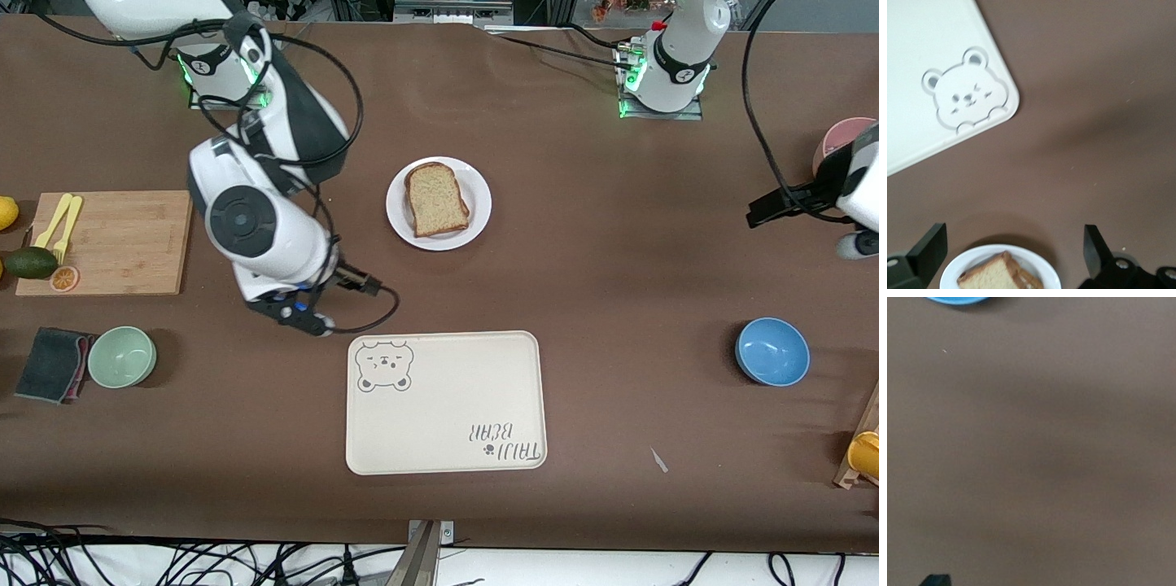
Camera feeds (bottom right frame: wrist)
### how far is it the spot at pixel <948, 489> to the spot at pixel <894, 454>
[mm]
The distance is about 75 millimetres.

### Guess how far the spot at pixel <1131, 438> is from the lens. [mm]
Looks like 516 millimetres.

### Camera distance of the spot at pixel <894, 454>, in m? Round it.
The depth is 0.57 metres.

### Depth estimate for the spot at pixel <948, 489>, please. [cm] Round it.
That's 57 centimetres.

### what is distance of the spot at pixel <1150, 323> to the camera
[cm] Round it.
Roughly 47 centimetres.

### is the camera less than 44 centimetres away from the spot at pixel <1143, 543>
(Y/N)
N

